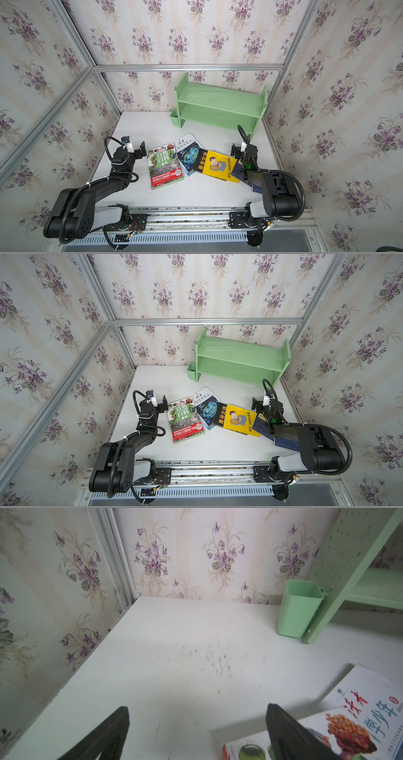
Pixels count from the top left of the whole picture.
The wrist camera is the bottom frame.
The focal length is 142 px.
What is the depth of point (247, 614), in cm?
42.3
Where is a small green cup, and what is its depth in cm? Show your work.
Position in the image: (298, 610)
Edges: (292, 637), (307, 581)
Apparent size = sqrt((307 - 292)^2 + (637 - 581)^2) = 58 px
True size: about 13.0 cm
Distance = focal length * true size / apparent size = 142 * 13.0 / 58 = 31.8 cm
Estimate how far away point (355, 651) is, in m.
0.318
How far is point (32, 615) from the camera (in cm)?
25.7
